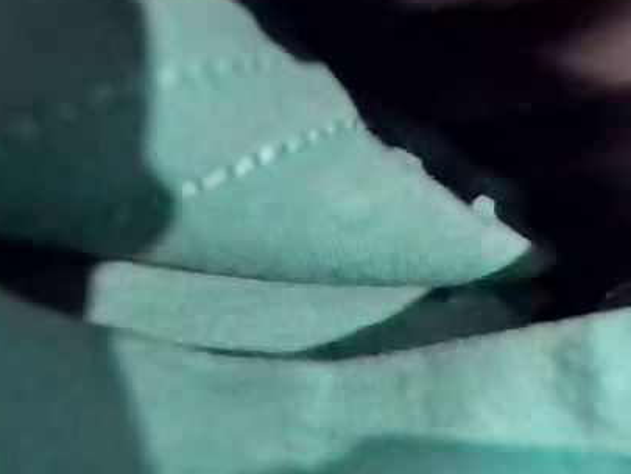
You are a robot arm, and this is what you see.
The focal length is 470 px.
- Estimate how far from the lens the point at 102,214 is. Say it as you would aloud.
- two inches
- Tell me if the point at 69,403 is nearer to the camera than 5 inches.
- yes
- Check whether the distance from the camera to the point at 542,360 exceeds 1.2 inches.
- yes
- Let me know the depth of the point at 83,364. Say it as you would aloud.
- two inches
